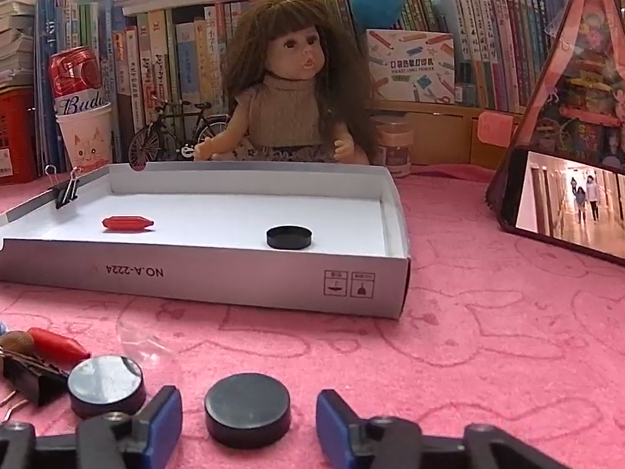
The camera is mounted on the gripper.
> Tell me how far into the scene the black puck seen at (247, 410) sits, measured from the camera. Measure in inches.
6.5 inches
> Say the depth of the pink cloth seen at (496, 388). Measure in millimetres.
179 millimetres
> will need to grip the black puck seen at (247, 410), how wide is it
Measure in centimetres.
3.2 centimetres
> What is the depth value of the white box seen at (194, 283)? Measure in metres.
0.252 metres
